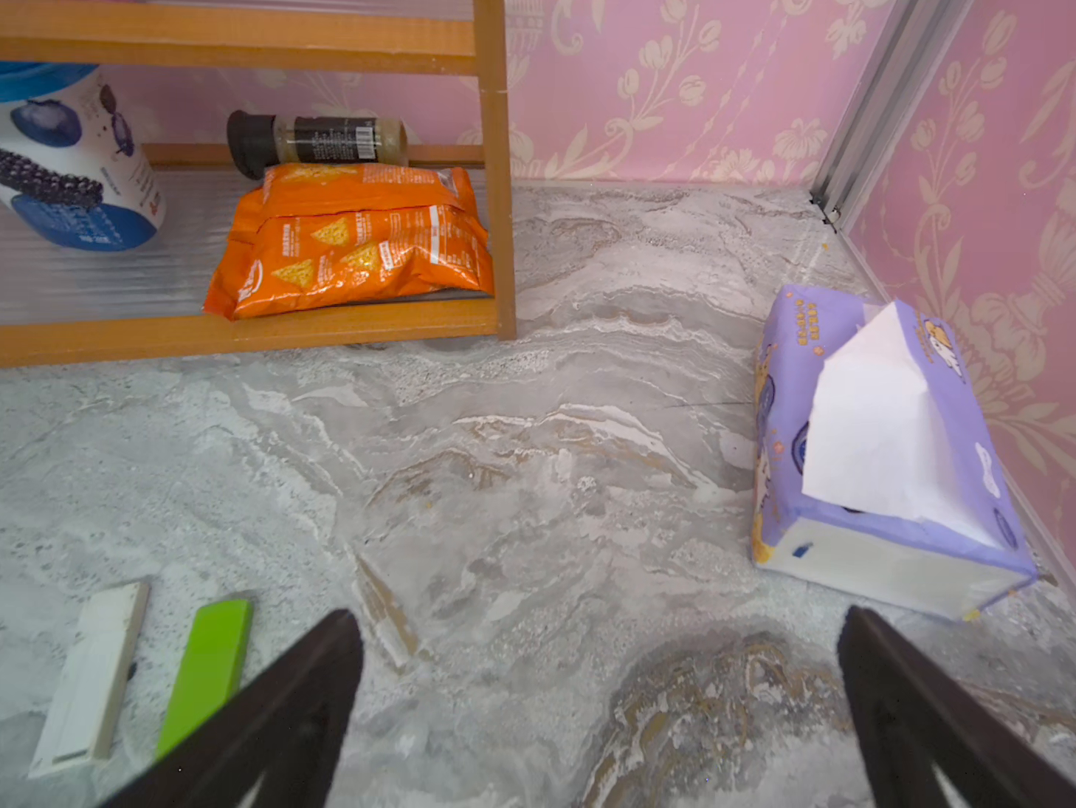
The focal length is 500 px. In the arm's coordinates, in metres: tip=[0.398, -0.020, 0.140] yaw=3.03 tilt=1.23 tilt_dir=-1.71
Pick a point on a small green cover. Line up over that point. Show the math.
Small green cover: pixel (208, 676)
Spot straight below the gripper: (567, 752)
Gap right in the image ≈ -0.133 m
Gap up in the image ≈ 0.016 m
Image right, in the arm's axes = (cos(yaw), sin(yaw)) = (cos(3.03), sin(3.03)) = (-0.994, 0.111)
Image up, in the arm's axes = (-sin(yaw), cos(yaw)) = (-0.111, -0.994)
Move = gap right × image right + gap up × image up = -0.133 × (-0.994, 0.111) + 0.016 × (-0.111, -0.994) = (0.130, -0.031) m
Target = tip + move = (0.398, -0.020) + (0.130, -0.031) = (0.528, -0.051) m
Length of the move = √(0.130² + (-0.031)²) = 0.134 m
Lined up to begin with (within 0.02 m)? 0.134 ≥ 0.02, so no
